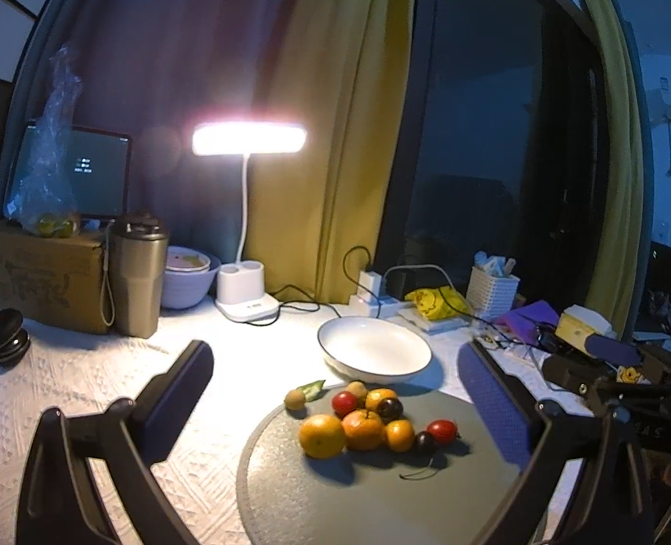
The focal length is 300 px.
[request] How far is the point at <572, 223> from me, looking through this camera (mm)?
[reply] 867 mm.
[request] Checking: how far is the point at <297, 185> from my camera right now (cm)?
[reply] 50.6 cm.
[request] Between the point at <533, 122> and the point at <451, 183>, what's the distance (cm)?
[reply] 54.3 cm.
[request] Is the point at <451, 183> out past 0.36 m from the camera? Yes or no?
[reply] Yes.
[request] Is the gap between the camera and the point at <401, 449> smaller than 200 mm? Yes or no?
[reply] No.
